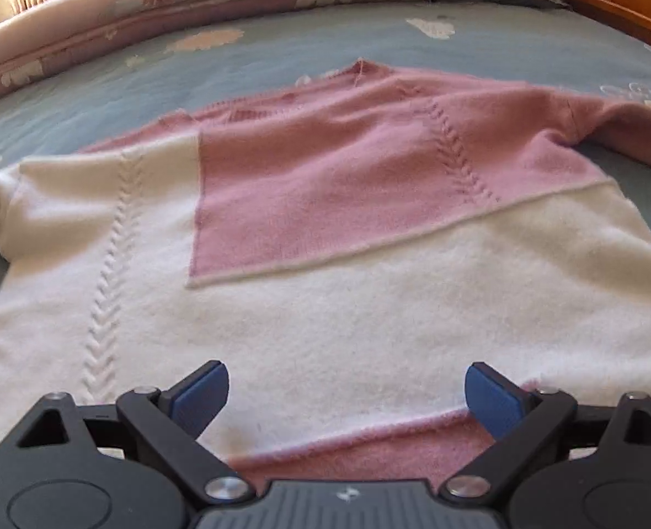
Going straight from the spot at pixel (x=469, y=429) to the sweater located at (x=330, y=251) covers 11.5 cm.
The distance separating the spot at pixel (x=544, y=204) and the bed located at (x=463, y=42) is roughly 40.3 cm.
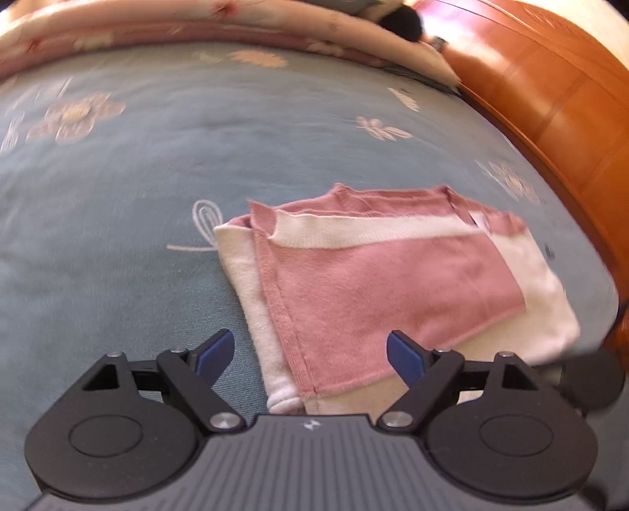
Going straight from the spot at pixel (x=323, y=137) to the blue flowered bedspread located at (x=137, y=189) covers 27.4 cm.
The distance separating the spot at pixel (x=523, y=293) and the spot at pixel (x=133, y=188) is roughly 48.3 cm.
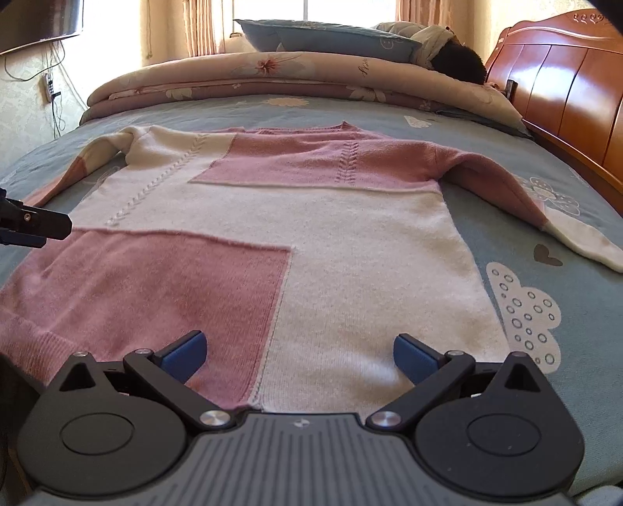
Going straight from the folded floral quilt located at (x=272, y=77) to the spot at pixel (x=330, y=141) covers 69.6 cm.
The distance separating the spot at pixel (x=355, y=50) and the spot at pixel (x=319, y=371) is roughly 112.8 cm.
